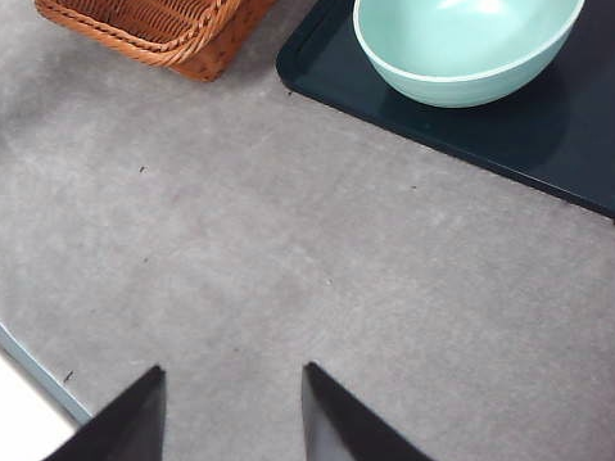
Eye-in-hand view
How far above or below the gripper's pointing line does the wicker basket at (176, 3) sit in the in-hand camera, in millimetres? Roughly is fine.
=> 85 up
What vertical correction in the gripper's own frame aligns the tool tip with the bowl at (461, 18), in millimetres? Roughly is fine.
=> 72 up
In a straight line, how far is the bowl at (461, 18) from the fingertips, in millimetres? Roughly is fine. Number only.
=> 340
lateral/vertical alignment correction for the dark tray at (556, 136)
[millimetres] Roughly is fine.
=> 180 to the right, 11 up
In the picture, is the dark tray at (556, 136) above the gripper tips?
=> yes
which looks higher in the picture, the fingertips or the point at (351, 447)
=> the fingertips
